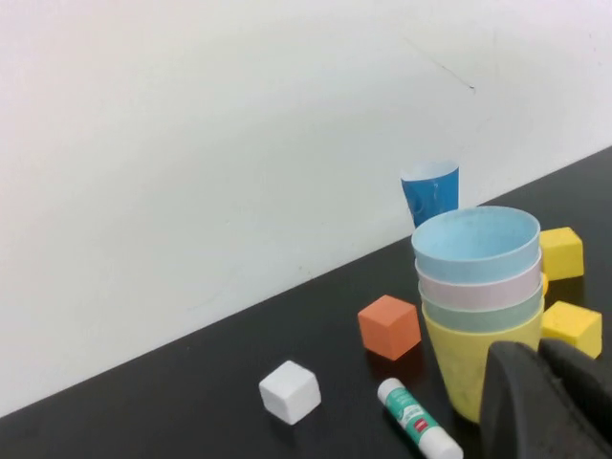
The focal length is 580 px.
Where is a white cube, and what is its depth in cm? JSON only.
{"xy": [290, 389], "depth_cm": 45.1}
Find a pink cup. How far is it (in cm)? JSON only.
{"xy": [502, 294], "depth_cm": 34.9}
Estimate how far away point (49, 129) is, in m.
0.51
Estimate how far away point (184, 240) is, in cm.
59.5
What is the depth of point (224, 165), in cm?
59.4
